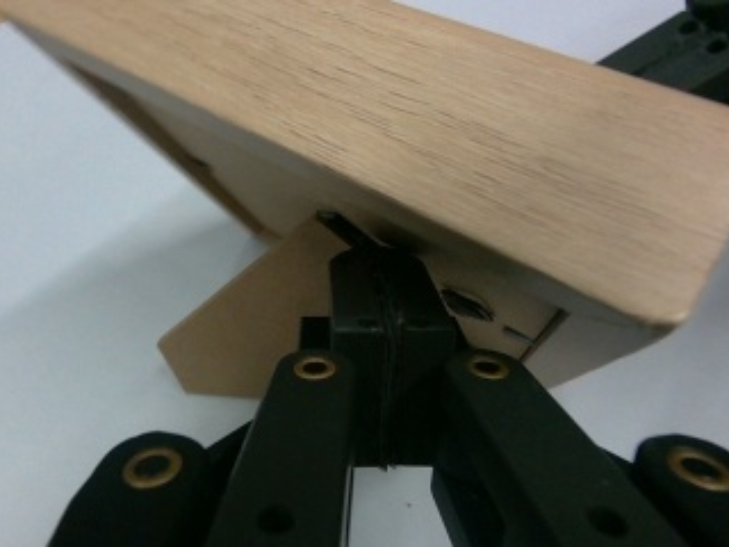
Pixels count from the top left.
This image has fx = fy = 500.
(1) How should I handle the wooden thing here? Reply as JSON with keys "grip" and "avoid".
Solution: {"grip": "hold the solid wooden edge firmly but gently", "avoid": "pulling or bending the thin brown flap"}
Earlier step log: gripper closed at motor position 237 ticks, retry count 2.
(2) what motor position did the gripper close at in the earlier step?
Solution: 237 ticks
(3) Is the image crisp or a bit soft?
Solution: It's a bit soft, with fine detail slightly blurred.
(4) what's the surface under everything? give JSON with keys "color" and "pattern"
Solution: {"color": "white", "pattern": "plain"}
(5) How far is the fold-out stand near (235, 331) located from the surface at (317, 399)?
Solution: about 3.3 inches
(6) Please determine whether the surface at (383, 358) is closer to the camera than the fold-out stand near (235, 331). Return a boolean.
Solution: true
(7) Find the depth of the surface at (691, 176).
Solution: about 2.7 inches
